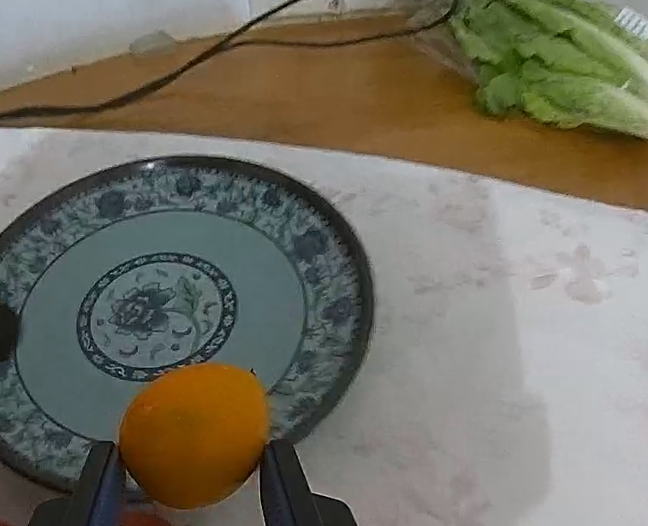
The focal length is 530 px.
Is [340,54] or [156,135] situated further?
[340,54]

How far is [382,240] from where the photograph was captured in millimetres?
248

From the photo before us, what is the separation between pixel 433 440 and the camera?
0.589ft

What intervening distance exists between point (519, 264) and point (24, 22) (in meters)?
0.411

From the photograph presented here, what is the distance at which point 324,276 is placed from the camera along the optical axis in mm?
219

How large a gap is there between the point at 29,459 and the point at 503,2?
42.3cm

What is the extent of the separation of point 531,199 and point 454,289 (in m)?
0.089

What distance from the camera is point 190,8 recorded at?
417 mm

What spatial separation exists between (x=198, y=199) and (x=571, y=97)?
27.3 cm

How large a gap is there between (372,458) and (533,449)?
0.063 meters

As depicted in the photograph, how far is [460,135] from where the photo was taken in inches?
13.01

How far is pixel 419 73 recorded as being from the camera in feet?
1.275

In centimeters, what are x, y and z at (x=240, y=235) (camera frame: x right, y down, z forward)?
(-3.8, -1.3, 23.9)

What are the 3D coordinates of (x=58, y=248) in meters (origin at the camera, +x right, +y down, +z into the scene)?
(-0.124, -0.009, 0.226)

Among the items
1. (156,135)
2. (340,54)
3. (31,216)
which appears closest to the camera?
(31,216)

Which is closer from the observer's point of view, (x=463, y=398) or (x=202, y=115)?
(x=463, y=398)

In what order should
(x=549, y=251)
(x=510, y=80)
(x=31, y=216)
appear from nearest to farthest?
(x=31, y=216) → (x=549, y=251) → (x=510, y=80)

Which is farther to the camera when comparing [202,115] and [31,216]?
[202,115]

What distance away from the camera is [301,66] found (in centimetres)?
38.9

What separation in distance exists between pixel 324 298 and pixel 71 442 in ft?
0.368

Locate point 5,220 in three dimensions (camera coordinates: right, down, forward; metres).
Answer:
(-0.173, -0.028, 0.253)

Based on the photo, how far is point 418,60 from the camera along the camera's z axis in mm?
405

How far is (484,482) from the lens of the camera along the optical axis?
168mm
